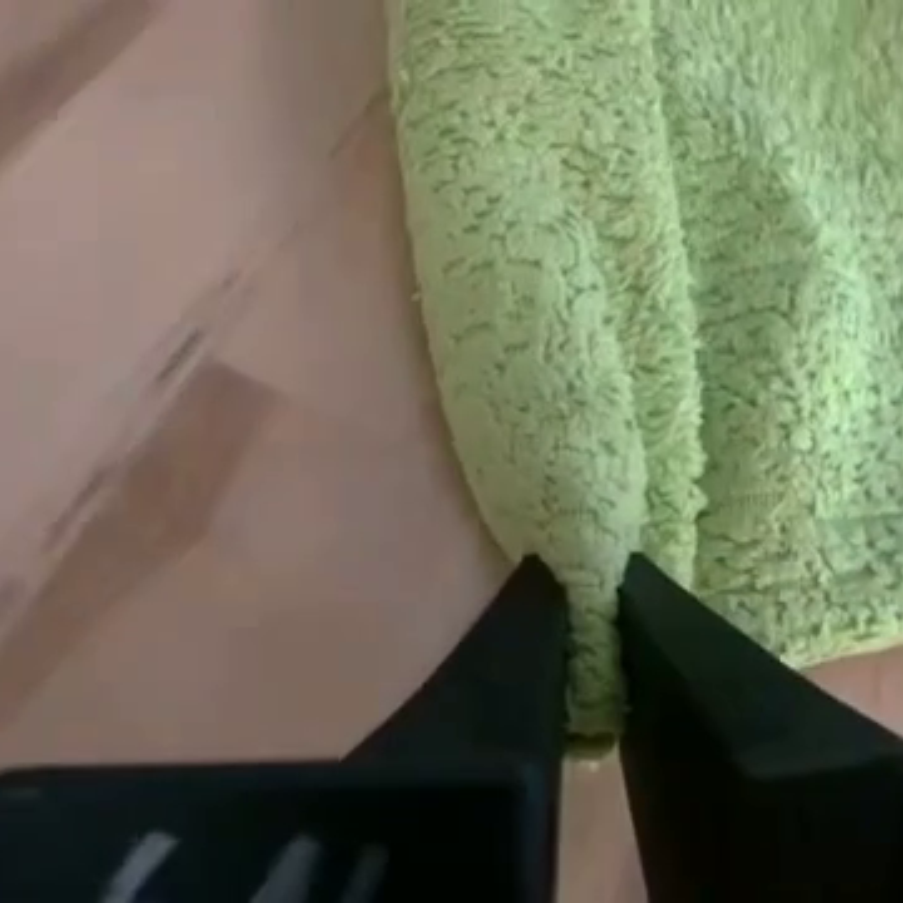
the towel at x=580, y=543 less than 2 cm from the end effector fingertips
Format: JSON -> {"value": true}
